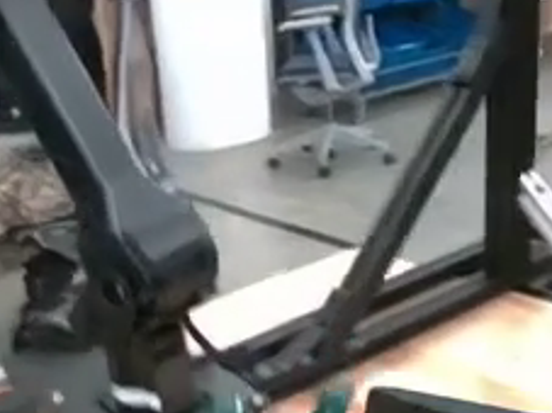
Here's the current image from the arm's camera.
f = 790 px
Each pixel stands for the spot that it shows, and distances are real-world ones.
the spot at pixel (329, 42) → the spot at pixel (239, 30) length: 0.52 meters
the spot at pixel (173, 197) depth estimate: 0.52 meters
foreground pick, the spot at pixel (402, 302) vs the spot at pixel (278, 151): the spot at pixel (402, 302)
the spot at pixel (524, 207) depth: 0.73 meters
distance to the spot at pixel (239, 30) minus distance to the spot at pixel (545, 285): 3.92 meters
camera depth of the spot at pixel (329, 42): 4.57 meters
